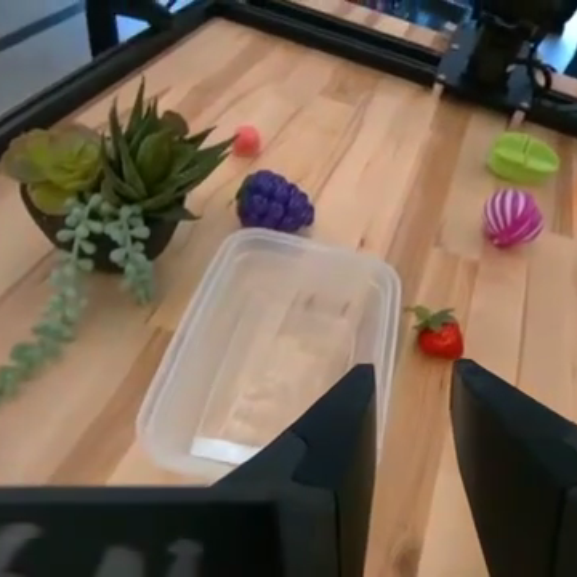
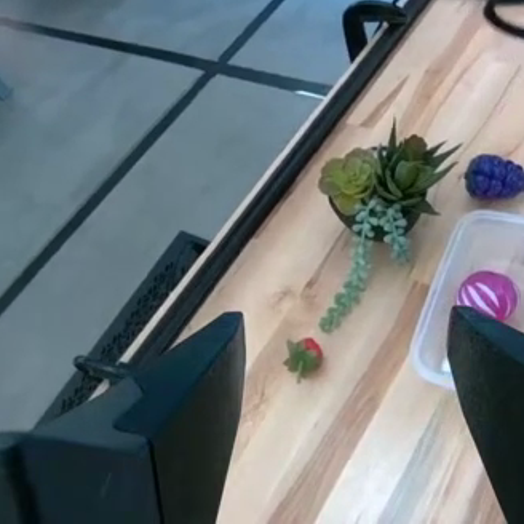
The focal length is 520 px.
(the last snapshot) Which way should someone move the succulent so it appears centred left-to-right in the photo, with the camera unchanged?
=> Left
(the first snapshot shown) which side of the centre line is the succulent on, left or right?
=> Left
